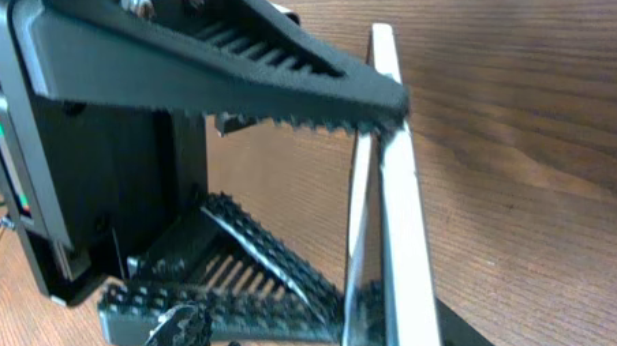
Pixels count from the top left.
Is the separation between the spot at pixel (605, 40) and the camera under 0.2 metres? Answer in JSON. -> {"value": false}
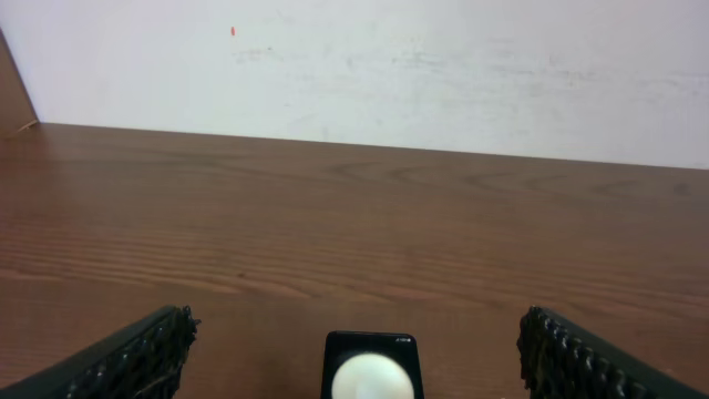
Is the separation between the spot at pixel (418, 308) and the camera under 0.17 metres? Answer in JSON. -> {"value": false}
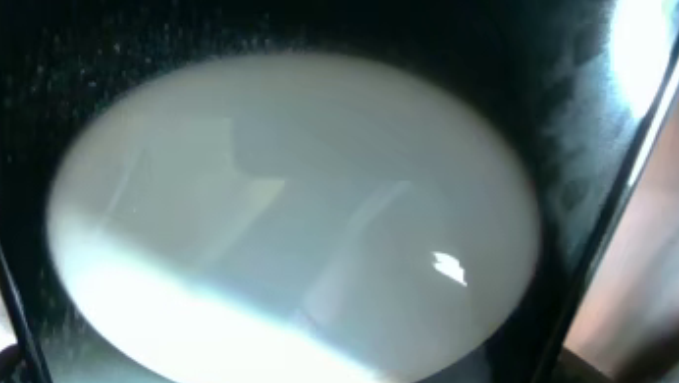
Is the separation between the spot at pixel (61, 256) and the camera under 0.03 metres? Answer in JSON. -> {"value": false}
